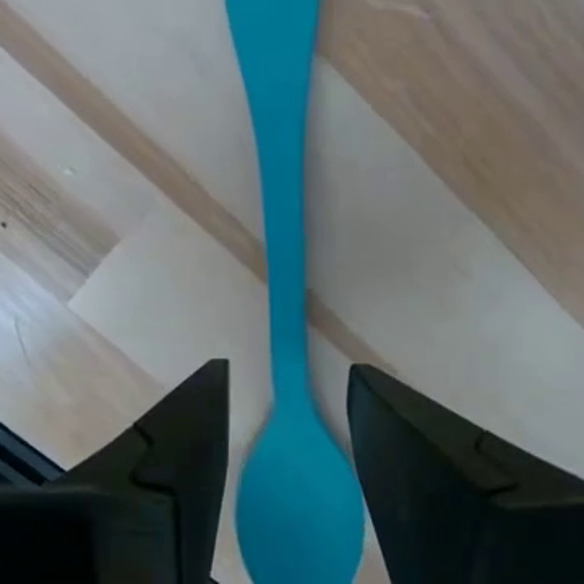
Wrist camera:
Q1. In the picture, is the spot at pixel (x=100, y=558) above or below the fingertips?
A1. Below

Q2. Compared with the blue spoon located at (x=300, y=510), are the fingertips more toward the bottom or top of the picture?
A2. Top

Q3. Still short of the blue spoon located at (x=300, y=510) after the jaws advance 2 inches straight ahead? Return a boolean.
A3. False

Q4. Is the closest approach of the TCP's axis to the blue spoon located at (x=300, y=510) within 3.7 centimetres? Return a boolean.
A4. False

